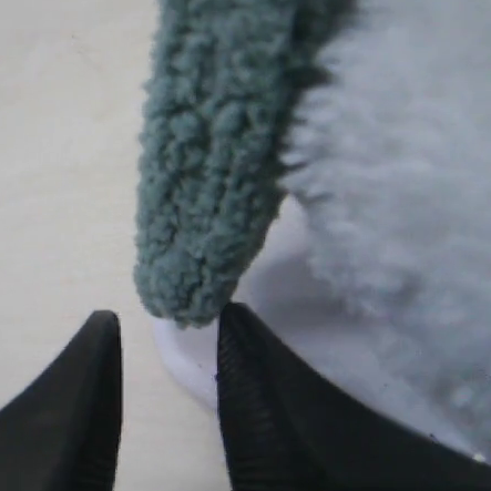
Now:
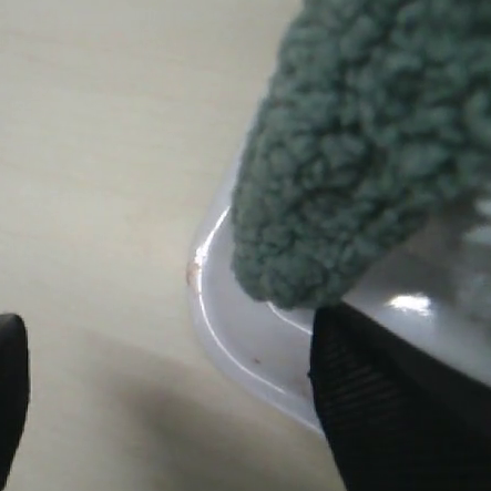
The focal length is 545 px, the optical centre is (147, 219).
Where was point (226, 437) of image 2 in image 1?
out of view
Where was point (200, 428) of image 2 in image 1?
out of view
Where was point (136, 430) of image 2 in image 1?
out of view
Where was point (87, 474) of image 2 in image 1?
out of view
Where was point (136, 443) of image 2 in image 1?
out of view
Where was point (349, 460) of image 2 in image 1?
on the gripper
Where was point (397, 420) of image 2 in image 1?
on the gripper
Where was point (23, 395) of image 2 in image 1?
on the gripper
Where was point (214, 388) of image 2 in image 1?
out of view
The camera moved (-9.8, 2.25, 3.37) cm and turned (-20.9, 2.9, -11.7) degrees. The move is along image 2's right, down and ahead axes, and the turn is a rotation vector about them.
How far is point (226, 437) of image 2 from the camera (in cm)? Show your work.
In image 1: out of view, so can't triangulate
Depth ≈ 15.0 cm
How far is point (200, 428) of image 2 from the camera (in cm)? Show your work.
In image 1: out of view, so can't triangulate
Depth ≈ 15.3 cm
